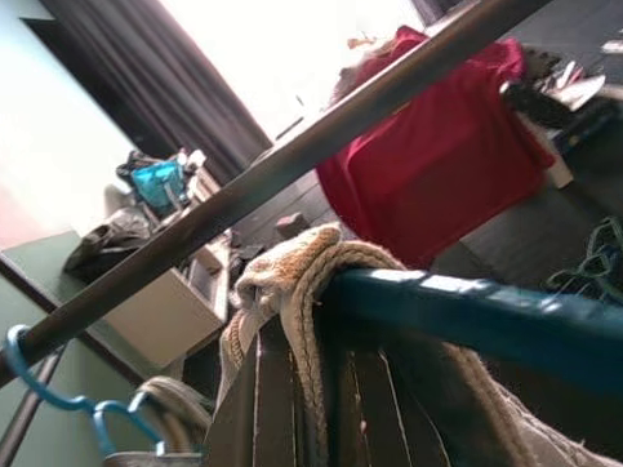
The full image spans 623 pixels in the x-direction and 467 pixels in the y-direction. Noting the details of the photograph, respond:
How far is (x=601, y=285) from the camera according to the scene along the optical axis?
1.172 m

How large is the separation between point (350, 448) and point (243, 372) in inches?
0.75

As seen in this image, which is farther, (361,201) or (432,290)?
(361,201)

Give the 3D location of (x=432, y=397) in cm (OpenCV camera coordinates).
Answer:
(2.0, 2.8, 8.9)

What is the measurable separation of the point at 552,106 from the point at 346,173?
1.614 feet

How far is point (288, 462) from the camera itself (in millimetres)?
66

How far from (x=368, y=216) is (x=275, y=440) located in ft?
4.204

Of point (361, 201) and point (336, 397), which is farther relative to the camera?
point (361, 201)

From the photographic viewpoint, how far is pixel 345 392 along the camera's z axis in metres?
0.077

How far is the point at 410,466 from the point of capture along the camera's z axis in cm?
6.7

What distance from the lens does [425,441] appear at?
0.070 m

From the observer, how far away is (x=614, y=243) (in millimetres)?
1241

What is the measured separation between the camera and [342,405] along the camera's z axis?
76 mm

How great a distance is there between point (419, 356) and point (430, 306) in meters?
0.017

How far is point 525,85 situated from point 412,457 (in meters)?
1.205

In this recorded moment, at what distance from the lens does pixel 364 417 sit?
0.071 metres

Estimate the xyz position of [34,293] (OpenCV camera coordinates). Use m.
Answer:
(-0.339, 0.073, 0.623)

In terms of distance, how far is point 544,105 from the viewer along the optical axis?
1.141 meters

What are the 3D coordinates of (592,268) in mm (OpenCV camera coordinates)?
(629, 81, 1223)

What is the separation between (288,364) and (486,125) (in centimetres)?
124.4
